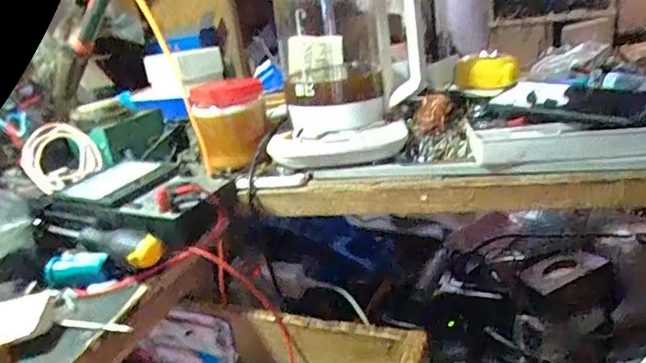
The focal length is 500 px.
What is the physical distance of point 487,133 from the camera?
536 mm

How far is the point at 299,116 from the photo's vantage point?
0.615 metres

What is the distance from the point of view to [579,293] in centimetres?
73.2

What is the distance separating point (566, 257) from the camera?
2.640 ft

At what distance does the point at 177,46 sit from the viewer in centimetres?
102.9

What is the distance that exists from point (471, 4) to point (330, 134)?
1.923 meters

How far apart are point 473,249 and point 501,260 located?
51mm

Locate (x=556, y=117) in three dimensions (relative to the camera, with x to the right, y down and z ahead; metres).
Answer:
(0.254, -0.069, 0.540)

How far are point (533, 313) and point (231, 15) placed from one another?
821mm

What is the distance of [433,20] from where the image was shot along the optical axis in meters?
2.184

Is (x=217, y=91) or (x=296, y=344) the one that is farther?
(x=217, y=91)

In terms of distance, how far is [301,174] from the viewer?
0.573 metres

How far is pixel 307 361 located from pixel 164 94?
54.3cm

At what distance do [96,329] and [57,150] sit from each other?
1.318ft

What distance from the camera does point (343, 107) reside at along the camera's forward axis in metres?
0.599

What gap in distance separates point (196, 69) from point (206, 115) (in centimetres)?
23.6

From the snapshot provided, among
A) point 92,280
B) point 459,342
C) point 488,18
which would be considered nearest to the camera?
point 92,280

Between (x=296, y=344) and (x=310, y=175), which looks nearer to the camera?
(x=296, y=344)

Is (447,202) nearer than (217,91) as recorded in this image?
Yes

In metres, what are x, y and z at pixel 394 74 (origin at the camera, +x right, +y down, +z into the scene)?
(0.100, -0.148, 0.691)

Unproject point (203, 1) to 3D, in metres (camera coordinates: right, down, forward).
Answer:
(-0.252, -0.378, 1.047)

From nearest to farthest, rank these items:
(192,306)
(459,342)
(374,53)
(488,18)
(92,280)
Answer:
(92,280) < (192,306) < (374,53) < (459,342) < (488,18)

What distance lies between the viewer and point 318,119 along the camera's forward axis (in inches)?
23.77
